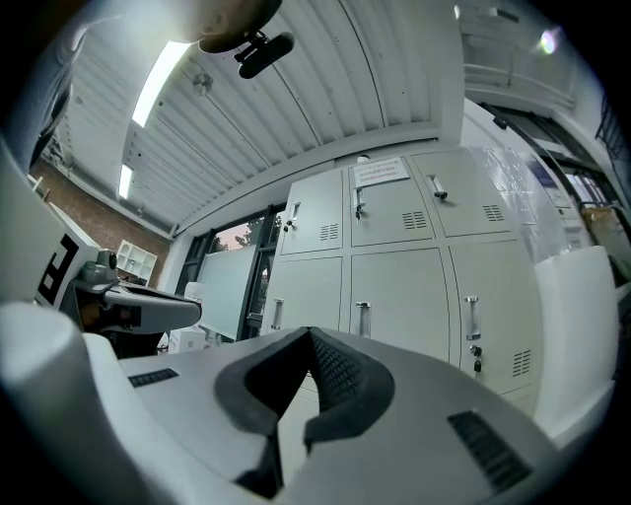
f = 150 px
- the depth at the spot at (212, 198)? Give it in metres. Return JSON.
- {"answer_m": 2.33}
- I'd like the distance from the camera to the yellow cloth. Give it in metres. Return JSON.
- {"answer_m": null}
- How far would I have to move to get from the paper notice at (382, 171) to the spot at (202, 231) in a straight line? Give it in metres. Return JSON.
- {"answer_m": 3.70}
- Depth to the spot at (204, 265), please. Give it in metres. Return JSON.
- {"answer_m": 2.47}
